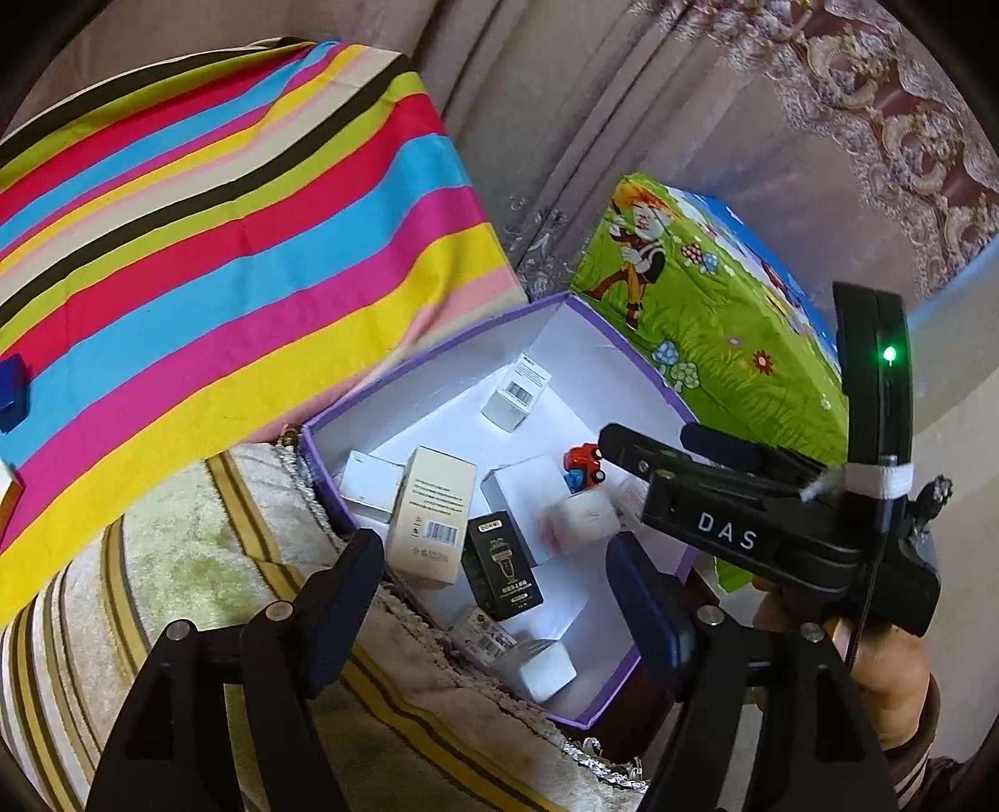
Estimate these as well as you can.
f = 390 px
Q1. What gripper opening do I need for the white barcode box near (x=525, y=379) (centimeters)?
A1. approximately 3.8 cm

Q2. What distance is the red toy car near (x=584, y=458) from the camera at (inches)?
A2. approximately 15.0 in

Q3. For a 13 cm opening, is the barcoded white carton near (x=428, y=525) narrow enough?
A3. yes

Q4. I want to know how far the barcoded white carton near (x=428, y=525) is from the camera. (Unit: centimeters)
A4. approximately 26.4 cm

